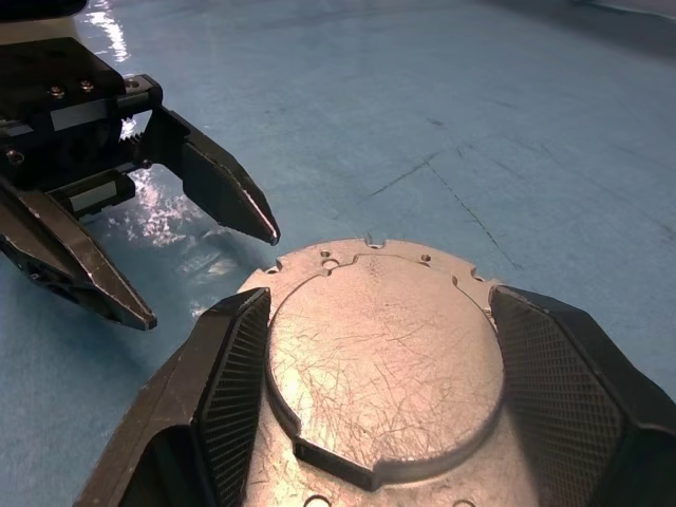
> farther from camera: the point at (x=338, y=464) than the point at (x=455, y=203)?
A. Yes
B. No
B
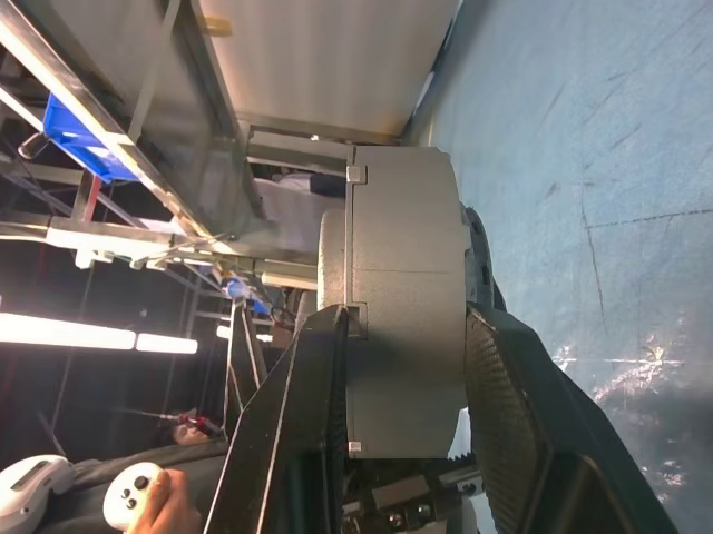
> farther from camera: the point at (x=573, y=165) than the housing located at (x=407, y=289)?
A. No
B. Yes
B
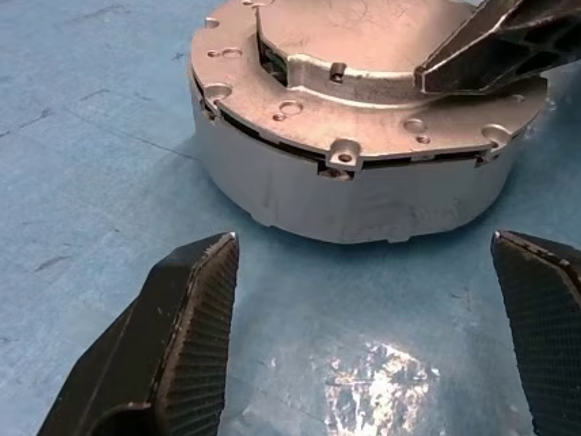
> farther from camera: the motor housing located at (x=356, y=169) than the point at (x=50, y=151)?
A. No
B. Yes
A
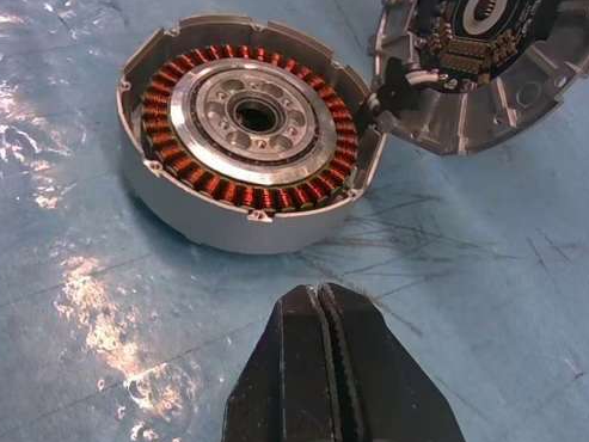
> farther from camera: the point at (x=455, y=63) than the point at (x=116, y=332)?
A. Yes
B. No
A
